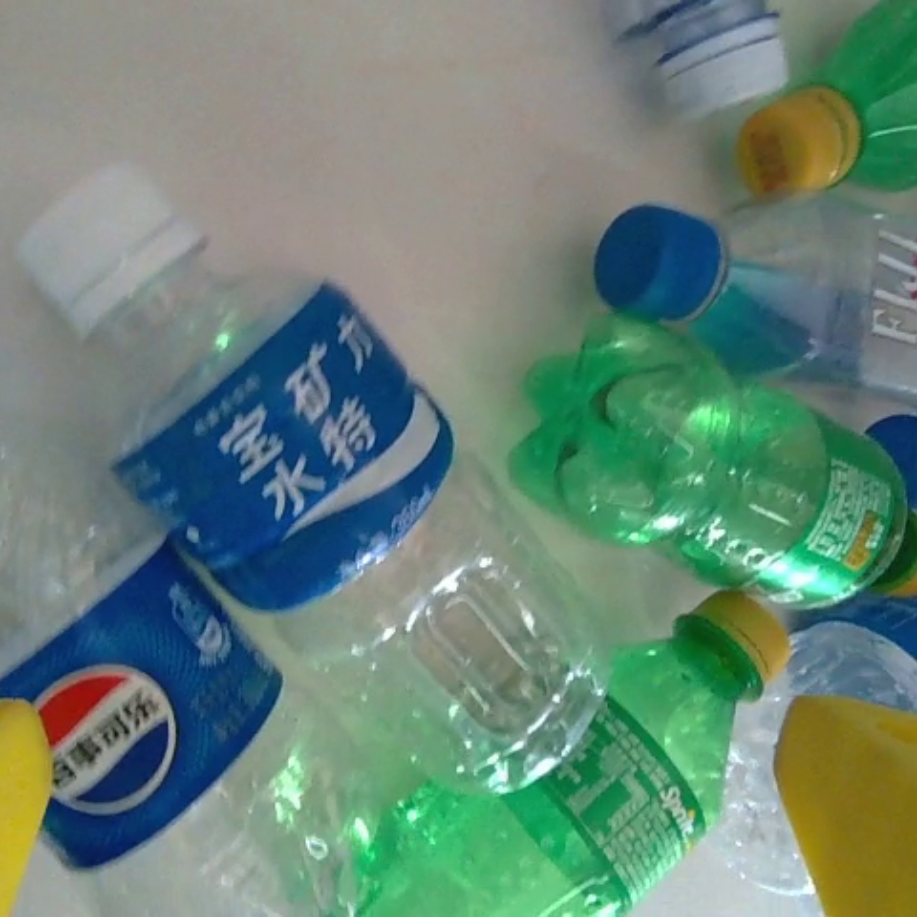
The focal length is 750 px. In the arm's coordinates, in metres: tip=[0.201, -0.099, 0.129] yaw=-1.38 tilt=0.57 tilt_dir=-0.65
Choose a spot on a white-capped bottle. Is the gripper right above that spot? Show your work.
White-capped bottle: at (293, 459)
Where the gripper would land: (271, 607)
Gap right in the picture ≈ 0.002 m
Gap up in the picture ≈ 0.031 m
Picture right, in the arm's axes = (cos(yaw), sin(yaw)) = (cos(-1.38), sin(-1.38)) = (0.190, -0.982)
Picture up, in the arm's axes = (-sin(yaw), cos(yaw)) = (0.982, 0.190)
Move = gap right × picture right + gap up × picture up = 0.002 × (0.190, -0.982) + 0.031 × (0.982, 0.190) = (0.031, 0.004) m
New position = tip + move = (0.201, -0.099) + (0.031, 0.004) = (0.232, -0.095) m
Length of the move = √(0.031² + 0.004²) = 0.031 m
Lined up (within 0.02 m)? 0.031 ≥ 0.02, so no
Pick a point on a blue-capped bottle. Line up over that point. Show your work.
Blue-capped bottle: at (35, 631)
Where the gripper would land: (271, 607)
Gap right in the picture ≈ -0.044 m
Gap up in the picture ≈ -0.001 m
Picture right, in the arm's axes = (cos(yaw), sin(yaw)) = (cos(-1.38), sin(-1.38)) = (0.190, -0.982)
Picture up, in the arm's axes = (-sin(yaw), cos(yaw)) = (0.982, 0.190)
Move = gap right × picture right + gap up × picture up = -0.044 × (0.190, -0.982) + (-0.001) × (0.982, 0.190) = (-0.009, 0.043) m
New position = tip + move = (0.201, -0.099) + (-0.009, 0.043) = (0.192, -0.056) m
Length of the move = √((-0.009)² + 0.043²) = 0.044 m
Already lined up (within 0.02 m)? 0.044 ≥ 0.02, so no
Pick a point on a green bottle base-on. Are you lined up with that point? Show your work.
Green bottle base-on: at (703, 469)
Where the gripper would land: (271, 607)
Gap right in the picture ≈ 0.111 m
Gap up in the picture ≈ 0.023 m
Picture right, in the arm's axes = (cos(yaw), sin(yaw)) = (cos(-1.38), sin(-1.38)) = (0.190, -0.982)
Picture up, in the arm's axes = (-sin(yaw), cos(yaw)) = (0.982, 0.190)
Move = gap right × picture right + gap up × picture up = 0.111 × (0.190, -0.982) + 0.023 × (0.982, 0.190) = (0.044, -0.105) m
New position = tip + move = (0.201, -0.099) + (0.044, -0.105) = (0.245, -0.204) m
Length of the move = √(0.044² + (-0.105)²) = 0.114 m
Lined up (within 0.02 m)? 0.114 ≥ 0.02, so no
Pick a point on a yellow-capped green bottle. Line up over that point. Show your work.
Yellow-capped green bottle: at (551, 793)
Where the gripper would land: (271, 607)
Gap right in the picture ≈ 0.070 m
Gap up in the picture ≈ -0.057 m
Picture right, in the arm's axes = (cos(yaw), sin(yaw)) = (cos(-1.38), sin(-1.38)) = (0.190, -0.982)
Picture up, in the arm's axes = (-sin(yaw), cos(yaw)) = (0.982, 0.190)
Move = gap right × picture right + gap up × picture up = 0.070 × (0.190, -0.982) + (-0.057) × (0.982, 0.190) = (-0.043, -0.080) m
New position = tip + move = (0.201, -0.099) + (-0.043, -0.080) = (0.158, -0.179) m
Length of the move = √((-0.043)² + (-0.080)²) = 0.091 m
Already lined up (within 0.02 m)? 0.091 ≥ 0.02, so no
